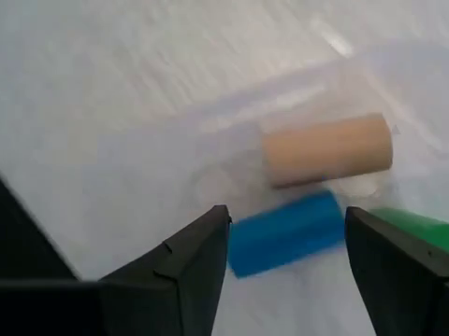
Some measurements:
Would the tan cylinder at pixel (341, 148) have a smaller row number than the blue block at pixel (287, 232) in an image array where row 0 is the top?
Yes

To crop the blue block at pixel (287, 232) out of the photo while keeping the tan cylinder at pixel (341, 148), which edge should you trim from: bottom or top?
Bottom

